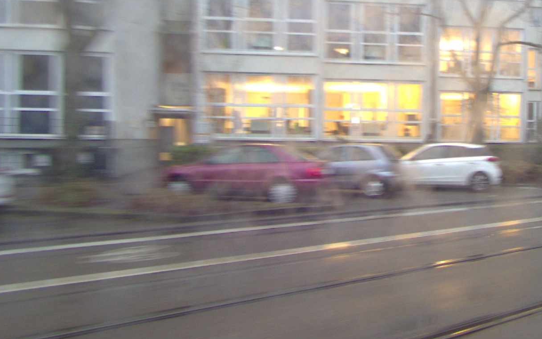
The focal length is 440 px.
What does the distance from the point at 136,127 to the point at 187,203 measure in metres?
10.7

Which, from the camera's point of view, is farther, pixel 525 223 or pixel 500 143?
pixel 500 143

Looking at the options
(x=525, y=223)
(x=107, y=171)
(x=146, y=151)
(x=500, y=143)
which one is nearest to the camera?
(x=525, y=223)

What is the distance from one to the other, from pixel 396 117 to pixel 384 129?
166 inches

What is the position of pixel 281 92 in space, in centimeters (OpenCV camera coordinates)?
(49, -335, 1984)

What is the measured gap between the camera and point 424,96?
68.7ft

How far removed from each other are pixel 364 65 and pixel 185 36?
12123mm

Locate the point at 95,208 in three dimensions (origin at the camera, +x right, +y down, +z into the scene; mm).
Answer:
(-3219, 681, 8827)

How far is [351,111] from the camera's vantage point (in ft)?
70.2

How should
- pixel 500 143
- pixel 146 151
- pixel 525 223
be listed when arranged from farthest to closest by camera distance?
pixel 500 143
pixel 146 151
pixel 525 223

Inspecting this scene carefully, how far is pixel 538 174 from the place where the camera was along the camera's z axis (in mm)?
14099

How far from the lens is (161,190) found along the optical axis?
9.36m

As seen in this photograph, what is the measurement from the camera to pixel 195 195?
948cm

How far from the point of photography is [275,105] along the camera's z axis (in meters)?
19.9

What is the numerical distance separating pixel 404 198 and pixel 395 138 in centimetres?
1125

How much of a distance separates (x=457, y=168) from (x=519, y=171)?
3.30 metres

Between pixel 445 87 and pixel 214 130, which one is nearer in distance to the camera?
pixel 214 130

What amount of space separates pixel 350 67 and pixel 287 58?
3502 millimetres

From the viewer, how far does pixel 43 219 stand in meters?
8.60

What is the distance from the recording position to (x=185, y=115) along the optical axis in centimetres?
2095

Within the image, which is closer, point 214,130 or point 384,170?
point 384,170

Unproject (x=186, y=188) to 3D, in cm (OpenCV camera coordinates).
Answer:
(-177, 39, 986)

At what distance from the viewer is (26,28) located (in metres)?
16.3
